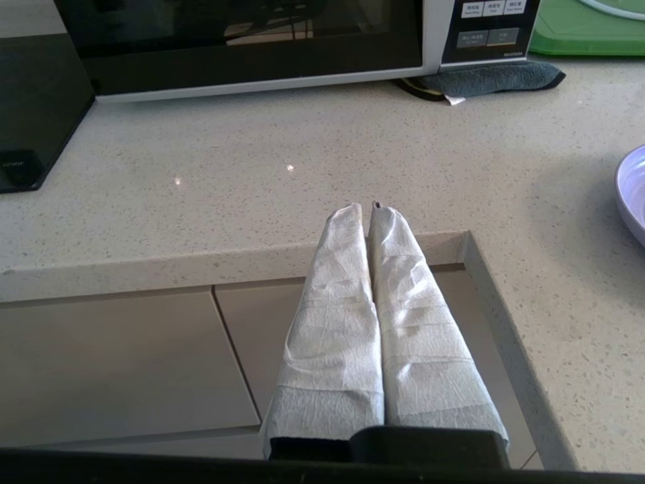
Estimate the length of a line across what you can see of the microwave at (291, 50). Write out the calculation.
Physical size ≈ 48.2 cm
Edge pixels: (76, 50), (527, 50)
Apparent size = 527 - 76 = 451 px
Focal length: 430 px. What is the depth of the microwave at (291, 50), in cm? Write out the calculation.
Depth = focal length * physical size / apparent size = 430 * 48.2 / 451 = 46.0 cm
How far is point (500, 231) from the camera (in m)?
0.345
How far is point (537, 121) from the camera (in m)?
0.456
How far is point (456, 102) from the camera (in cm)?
49.2
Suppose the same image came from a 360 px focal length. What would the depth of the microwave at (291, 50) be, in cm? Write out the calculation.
Depth = focal length * physical size / apparent size = 360 * 48.2 / 451 = 38.5 cm
